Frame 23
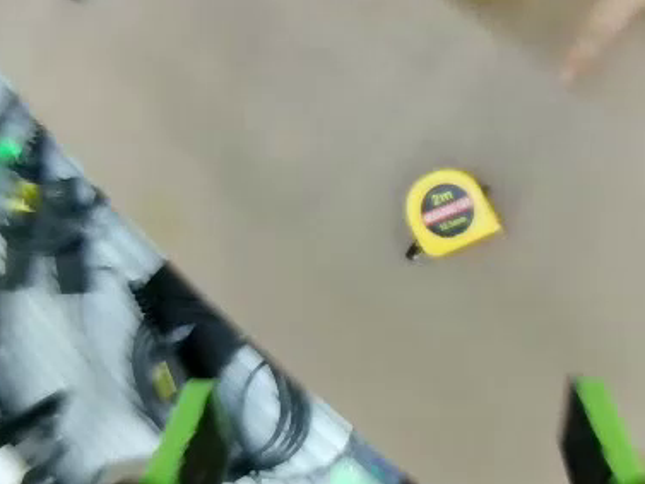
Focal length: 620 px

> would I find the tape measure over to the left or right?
right
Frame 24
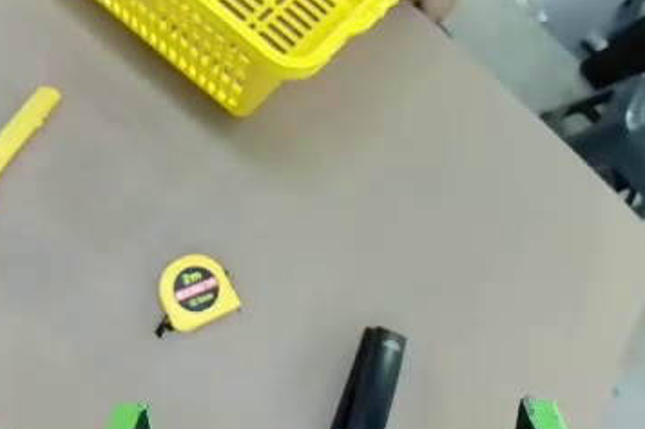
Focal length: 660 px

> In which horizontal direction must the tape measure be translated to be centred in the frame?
right
